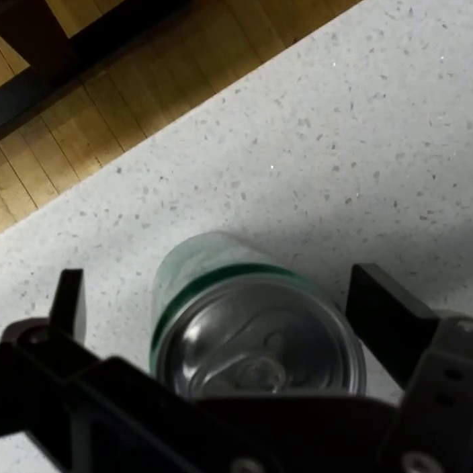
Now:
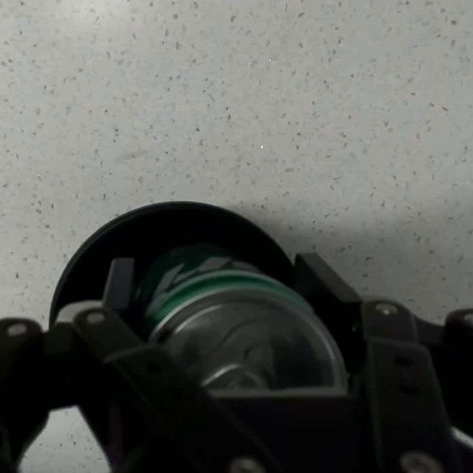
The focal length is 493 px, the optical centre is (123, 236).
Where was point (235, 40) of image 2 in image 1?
out of view
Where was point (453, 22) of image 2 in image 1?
out of view
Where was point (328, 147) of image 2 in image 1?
out of view
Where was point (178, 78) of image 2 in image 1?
out of view
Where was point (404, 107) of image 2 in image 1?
out of view
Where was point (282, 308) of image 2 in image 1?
moved
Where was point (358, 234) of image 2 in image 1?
out of view
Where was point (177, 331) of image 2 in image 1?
moved
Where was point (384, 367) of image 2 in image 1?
on the gripper
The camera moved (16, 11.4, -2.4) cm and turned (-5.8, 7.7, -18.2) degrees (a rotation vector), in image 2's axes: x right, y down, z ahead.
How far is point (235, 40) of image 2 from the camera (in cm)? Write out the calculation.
In image 1: out of view, so can't triangulate
Estimated depth ~ 27.0 cm
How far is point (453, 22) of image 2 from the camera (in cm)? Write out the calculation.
In image 1: out of view, so can't triangulate
Estimated depth ~ 27.1 cm
